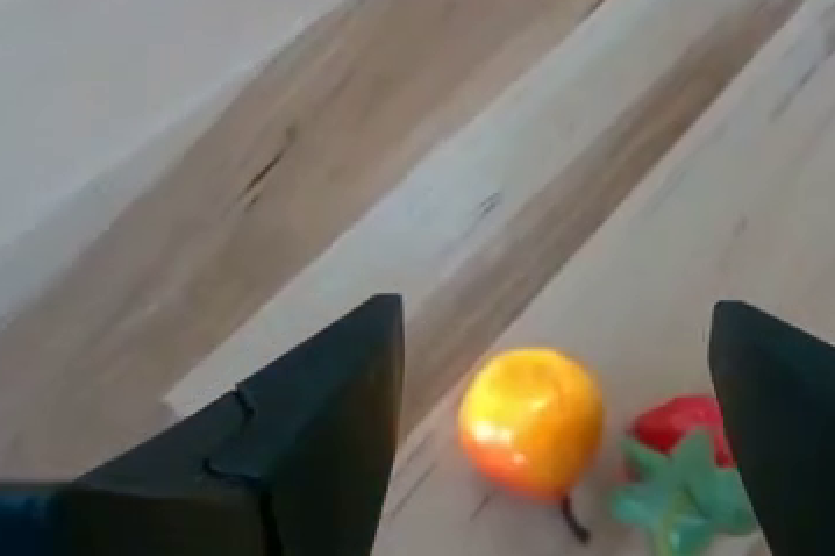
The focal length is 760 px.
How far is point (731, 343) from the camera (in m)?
0.09
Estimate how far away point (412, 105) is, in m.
0.19
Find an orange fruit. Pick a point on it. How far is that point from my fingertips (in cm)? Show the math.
Where the fingertips would meet: pixel (556, 341), depth ≈ 11.0 cm
Orange fruit: pixel (531, 403), depth ≈ 16.0 cm
Forward = object depth - fingertip depth = 16.0 - 11.0 = 5.0 cm
Right of the fingertips ≈ -0.1 cm
Down from the fingertips ≈ 2.2 cm
Straight-line distance = √(forward² + right² + down²) = √(5.0² + (-0.1)² + 2.2²) = 5.5 cm
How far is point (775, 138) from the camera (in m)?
0.23
